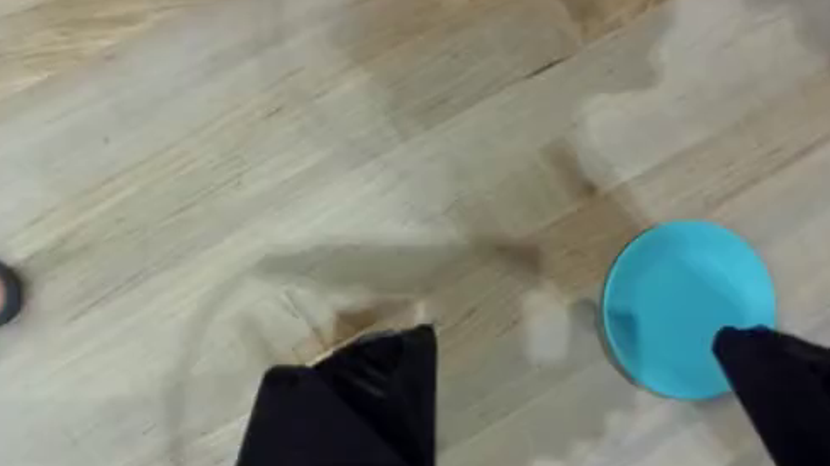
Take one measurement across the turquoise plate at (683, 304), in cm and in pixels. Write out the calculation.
Physical span ≈ 11.9 cm
Edges: (631, 382), (736, 234)
Span in pixels = √((736 − 631)² + (382 − 234)²) = 181 px
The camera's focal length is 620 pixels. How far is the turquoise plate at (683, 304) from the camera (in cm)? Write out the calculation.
Distance from the camera = focal length × physical span ÷ span in pixels = 620 × 11.9 ÷ 181 = 40.8 cm
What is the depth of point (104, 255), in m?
0.375
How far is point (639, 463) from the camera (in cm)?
39.8
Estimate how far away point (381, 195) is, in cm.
39.1
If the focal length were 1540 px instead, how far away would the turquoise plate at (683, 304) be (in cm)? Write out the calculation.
Distance from the camera = focal length × physical span ÷ span in pixels = 1540 × 11.9 ÷ 181 = 101.2 cm
